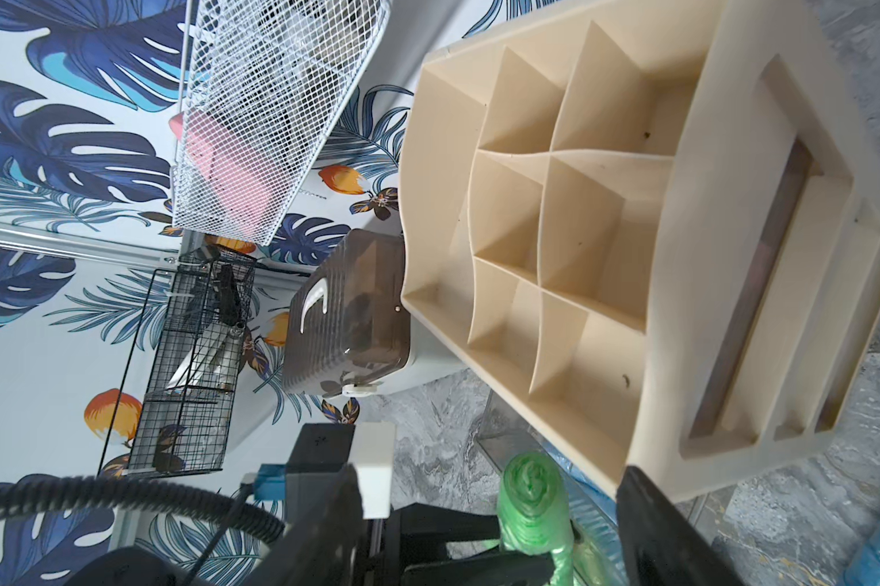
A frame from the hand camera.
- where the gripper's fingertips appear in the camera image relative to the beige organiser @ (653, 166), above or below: below
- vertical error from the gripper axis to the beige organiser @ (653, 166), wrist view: up by 6.1 cm
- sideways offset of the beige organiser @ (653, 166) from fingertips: right by 5.0 cm
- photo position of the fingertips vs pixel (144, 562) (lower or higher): higher
